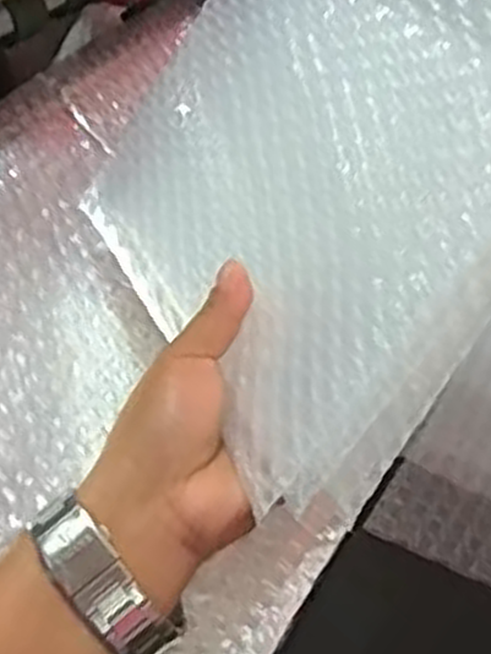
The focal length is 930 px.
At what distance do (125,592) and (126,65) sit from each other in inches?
15.82

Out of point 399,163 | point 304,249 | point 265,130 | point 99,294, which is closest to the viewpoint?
point 399,163

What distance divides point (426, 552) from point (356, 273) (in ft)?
0.63

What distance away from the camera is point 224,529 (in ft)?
1.14

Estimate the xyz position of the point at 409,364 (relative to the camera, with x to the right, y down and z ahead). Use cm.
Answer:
(5.6, 1.3, 31.5)

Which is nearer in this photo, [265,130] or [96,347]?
[265,130]

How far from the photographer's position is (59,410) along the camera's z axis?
0.47m

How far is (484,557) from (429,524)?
0.03m

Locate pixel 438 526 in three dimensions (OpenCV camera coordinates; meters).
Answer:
(0.101, 0.103, 0.484)

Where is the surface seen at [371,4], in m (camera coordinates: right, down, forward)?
(0.054, -0.138, 0.387)

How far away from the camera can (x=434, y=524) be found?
48.4 centimetres

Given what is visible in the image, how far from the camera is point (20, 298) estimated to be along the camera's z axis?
19.80 inches

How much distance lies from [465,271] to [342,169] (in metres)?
0.09

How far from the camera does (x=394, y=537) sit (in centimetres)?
47.4

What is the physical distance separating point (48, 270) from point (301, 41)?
0.647 ft

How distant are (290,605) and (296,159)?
0.21 m

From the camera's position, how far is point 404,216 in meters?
0.33

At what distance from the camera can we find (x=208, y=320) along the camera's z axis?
0.38 m

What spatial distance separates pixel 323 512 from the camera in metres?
0.48

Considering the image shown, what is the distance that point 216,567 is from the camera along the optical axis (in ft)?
1.46

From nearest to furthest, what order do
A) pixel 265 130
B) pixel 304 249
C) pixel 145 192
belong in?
pixel 304 249, pixel 265 130, pixel 145 192

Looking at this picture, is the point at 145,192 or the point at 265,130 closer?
the point at 265,130

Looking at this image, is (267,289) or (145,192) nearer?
(267,289)
